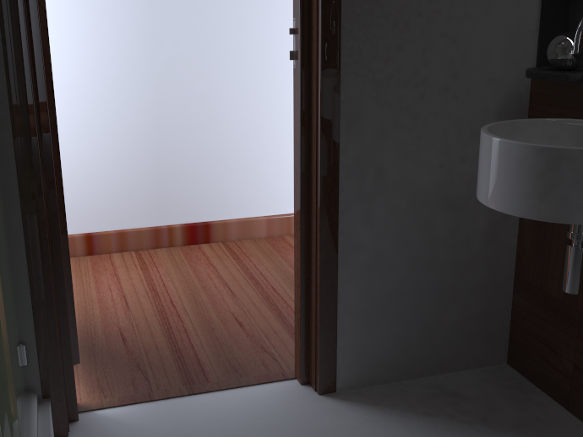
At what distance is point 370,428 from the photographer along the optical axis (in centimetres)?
214

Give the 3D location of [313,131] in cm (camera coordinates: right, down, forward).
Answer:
(6, -25, 212)

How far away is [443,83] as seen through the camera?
85.1 inches

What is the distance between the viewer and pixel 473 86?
219cm

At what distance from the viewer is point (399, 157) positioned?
2.18m

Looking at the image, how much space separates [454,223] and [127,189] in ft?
5.91

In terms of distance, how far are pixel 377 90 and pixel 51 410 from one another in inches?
49.7

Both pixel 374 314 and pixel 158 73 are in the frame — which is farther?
pixel 158 73

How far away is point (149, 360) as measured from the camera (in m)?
2.52

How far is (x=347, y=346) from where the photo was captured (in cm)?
230

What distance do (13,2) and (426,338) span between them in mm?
1538

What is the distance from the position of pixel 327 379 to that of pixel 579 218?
98 cm

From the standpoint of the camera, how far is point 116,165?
3.51 metres

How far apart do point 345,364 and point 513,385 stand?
539 millimetres

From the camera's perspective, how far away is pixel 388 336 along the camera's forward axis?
2338 mm

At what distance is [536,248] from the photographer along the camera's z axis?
7.54ft

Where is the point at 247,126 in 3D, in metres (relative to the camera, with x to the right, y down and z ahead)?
(-0.21, -0.45, 3.66)

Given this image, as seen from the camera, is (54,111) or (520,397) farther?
(520,397)

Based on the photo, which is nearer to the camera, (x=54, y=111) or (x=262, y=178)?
(x=54, y=111)

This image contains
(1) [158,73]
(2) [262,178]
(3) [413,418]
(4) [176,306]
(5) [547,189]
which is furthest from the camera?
(2) [262,178]

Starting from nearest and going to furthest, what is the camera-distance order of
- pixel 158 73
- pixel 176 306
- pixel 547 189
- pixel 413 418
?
pixel 547 189 → pixel 413 418 → pixel 176 306 → pixel 158 73

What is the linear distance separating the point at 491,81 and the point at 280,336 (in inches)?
45.2

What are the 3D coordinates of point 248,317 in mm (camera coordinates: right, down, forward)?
(-164, 381, 2866)
